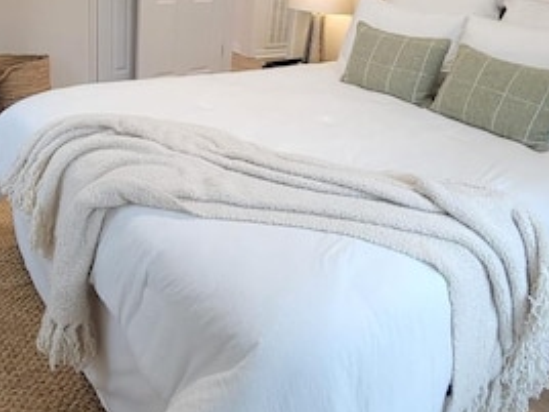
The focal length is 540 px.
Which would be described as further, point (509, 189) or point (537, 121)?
point (537, 121)

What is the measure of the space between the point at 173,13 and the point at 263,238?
308 centimetres

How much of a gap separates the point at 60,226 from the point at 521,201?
117 centimetres

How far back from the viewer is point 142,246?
1.16 meters

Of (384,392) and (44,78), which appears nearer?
(384,392)

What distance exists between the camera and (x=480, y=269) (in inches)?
48.9

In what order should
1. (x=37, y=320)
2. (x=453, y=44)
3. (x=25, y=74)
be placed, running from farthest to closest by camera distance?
(x=25, y=74), (x=453, y=44), (x=37, y=320)

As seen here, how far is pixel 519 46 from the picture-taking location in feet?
6.65

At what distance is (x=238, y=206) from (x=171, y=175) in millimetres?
183

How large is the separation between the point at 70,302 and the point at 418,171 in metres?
0.99

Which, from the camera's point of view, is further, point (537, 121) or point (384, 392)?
point (537, 121)

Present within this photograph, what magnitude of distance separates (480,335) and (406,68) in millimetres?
1298

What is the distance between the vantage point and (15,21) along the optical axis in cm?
327

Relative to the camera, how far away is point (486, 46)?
2.10 m

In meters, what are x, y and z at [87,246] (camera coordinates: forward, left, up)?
(1.27, 0.44, -0.08)

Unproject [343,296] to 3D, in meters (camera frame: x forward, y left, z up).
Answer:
(1.03, -0.12, -0.15)

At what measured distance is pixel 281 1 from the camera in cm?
543

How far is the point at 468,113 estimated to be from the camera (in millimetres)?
2011

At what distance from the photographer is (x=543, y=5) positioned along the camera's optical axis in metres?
2.22

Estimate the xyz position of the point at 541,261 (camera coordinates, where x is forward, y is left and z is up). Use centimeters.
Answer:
(135, -60, -11)

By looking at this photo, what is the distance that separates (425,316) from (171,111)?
3.45 ft

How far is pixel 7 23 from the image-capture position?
3.25m

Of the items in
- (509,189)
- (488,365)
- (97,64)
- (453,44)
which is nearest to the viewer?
(488,365)
